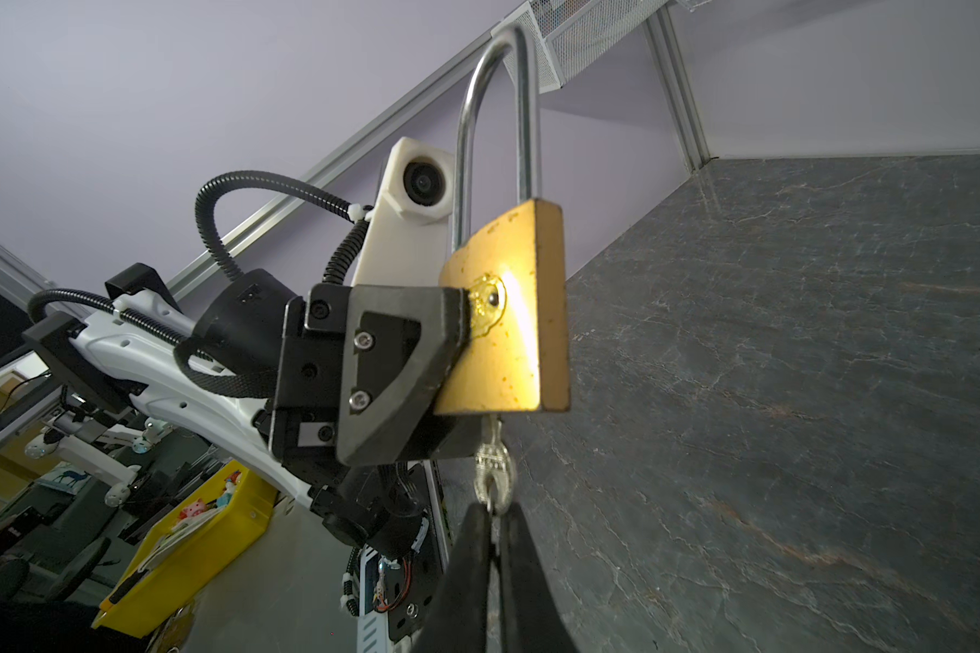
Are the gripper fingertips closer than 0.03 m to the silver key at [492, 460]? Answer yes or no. Yes.
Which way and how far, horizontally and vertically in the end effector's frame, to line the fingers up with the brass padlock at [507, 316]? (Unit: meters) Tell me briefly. You'd move 0.005 m right and 0.049 m up.
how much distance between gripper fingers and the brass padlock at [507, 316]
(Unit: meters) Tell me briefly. That's about 0.051 m.
